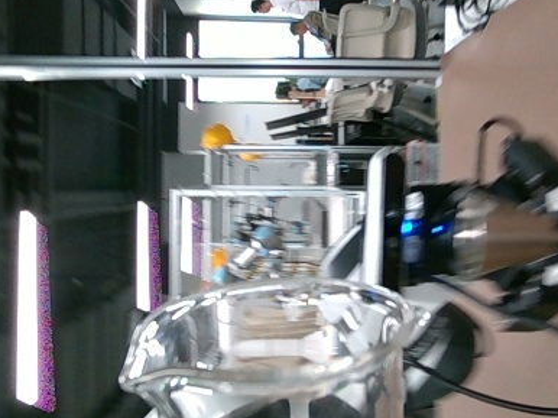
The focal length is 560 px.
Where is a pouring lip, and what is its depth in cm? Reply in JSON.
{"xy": [304, 376], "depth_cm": 10.3}
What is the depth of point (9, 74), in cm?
126.2
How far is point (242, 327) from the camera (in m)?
0.135
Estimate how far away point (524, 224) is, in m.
0.372
